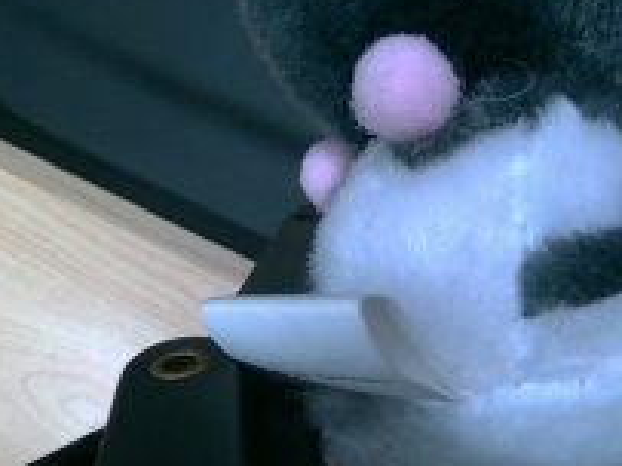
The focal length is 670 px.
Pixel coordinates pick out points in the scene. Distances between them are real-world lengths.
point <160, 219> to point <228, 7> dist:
102 mm.
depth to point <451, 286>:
66 mm.
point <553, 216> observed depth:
62 mm.
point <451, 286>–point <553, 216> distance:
12 mm.
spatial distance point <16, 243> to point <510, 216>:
306 mm.
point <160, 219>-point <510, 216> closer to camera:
Point <510, 216>.
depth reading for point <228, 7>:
319 mm.
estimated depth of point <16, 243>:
331 mm.
